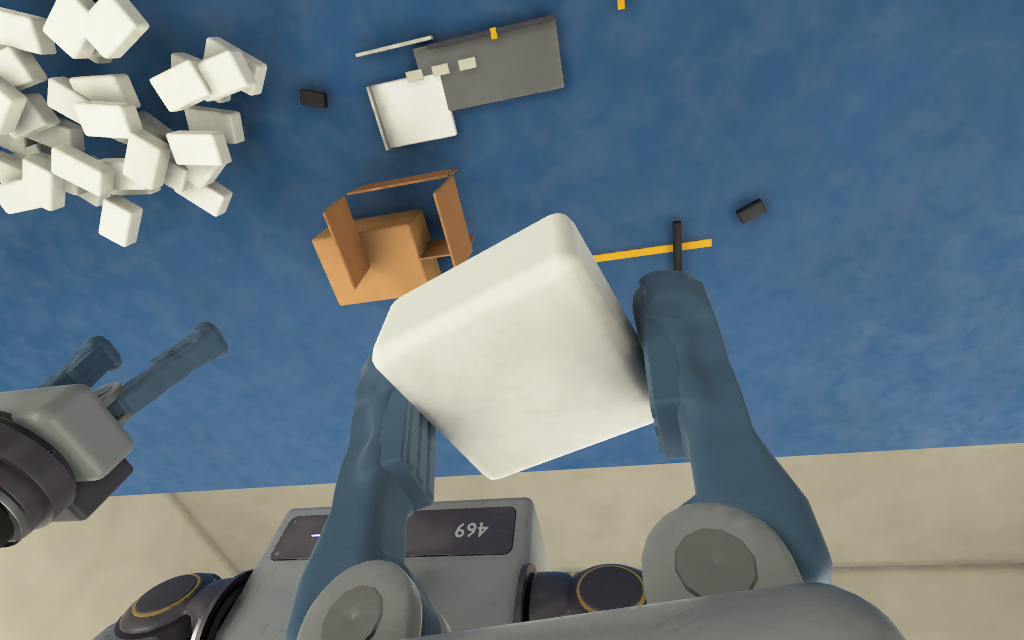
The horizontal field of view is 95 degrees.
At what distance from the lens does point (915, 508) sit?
2.00 m

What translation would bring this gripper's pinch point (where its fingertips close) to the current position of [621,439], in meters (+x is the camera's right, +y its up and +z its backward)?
(0.205, -0.223, -0.780)

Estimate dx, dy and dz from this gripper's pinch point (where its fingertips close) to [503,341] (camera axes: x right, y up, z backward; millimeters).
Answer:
(-6, 2, 29)

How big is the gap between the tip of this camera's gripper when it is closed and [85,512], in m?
0.28

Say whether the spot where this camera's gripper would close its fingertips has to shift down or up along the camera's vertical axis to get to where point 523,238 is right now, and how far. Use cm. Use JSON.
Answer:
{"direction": "up", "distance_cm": 2.4}

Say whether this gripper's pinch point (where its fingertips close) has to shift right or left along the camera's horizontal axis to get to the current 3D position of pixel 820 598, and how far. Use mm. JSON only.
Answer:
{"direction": "right", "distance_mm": 22}

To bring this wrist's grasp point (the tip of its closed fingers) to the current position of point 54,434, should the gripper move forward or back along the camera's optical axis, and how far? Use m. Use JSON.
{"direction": "forward", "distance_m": 0.102}

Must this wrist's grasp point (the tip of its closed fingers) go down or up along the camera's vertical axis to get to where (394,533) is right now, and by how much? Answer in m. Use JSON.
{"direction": "down", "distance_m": 0.033}

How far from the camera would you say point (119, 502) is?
2213 mm

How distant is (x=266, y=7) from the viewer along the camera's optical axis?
586mm

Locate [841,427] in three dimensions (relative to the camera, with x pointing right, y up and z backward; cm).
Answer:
(58.5, -19.1, -83.6)

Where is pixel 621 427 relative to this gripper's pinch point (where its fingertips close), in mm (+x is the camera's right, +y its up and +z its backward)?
(21, -18, 15)

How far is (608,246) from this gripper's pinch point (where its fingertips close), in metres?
0.61

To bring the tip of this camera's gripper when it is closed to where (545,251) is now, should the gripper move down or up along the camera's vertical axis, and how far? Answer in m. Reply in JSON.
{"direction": "up", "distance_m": 0.019}

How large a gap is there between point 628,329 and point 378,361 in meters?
0.06

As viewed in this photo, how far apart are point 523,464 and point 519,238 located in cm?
5.5

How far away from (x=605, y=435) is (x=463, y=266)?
5.1 centimetres

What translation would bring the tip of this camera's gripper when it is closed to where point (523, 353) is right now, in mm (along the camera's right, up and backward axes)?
(-2, -1, 27)

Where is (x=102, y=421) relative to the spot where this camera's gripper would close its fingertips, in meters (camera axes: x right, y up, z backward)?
(-0.217, -0.046, -0.121)

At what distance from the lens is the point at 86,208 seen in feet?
2.48
